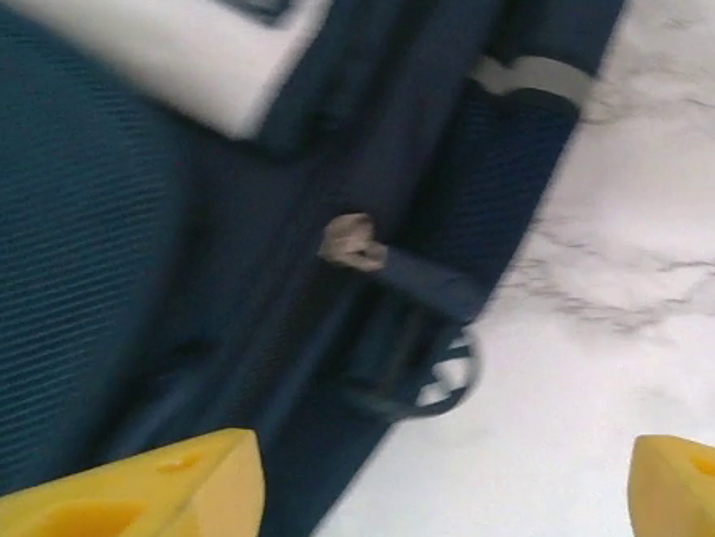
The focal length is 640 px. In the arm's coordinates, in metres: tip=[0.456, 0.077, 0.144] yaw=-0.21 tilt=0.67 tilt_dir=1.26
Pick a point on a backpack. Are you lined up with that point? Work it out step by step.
Backpack: pixel (259, 74)
Where the gripper would land if it went straight down: (427, 409)
Error right in the image ≈ -0.045 m
Error up in the image ≈ 0.085 m
Image right, in the arm's axes = (cos(yaw), sin(yaw)) = (cos(-0.21), sin(-0.21)) = (0.978, -0.208)
Image up, in the arm's axes = (-sin(yaw), cos(yaw)) = (0.208, 0.978)
Move = error right × image right + error up × image up = -0.045 × (0.978, -0.208) + 0.085 × (0.208, 0.978) = (-0.026, 0.092) m
Goal = tip + move = (0.456, 0.077) + (-0.026, 0.092) = (0.430, 0.169) m
Distance to move = √((-0.026)² + 0.092²) = 0.096 m
Lined up (within 0.02 m)? 0.096 ≥ 0.02, so no
